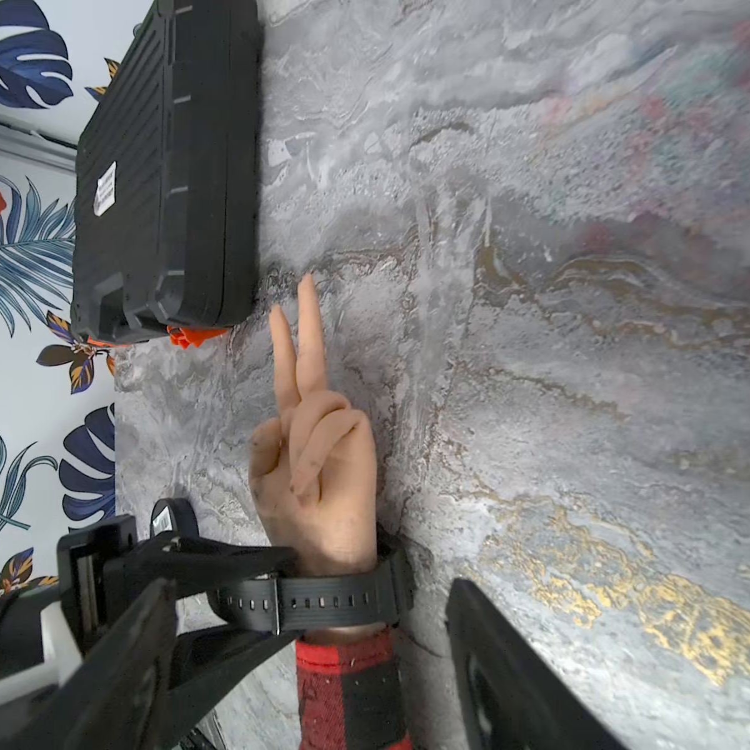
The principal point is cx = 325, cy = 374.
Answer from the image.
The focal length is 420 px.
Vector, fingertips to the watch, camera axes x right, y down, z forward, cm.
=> (-1.9, 5.9, 11.3)
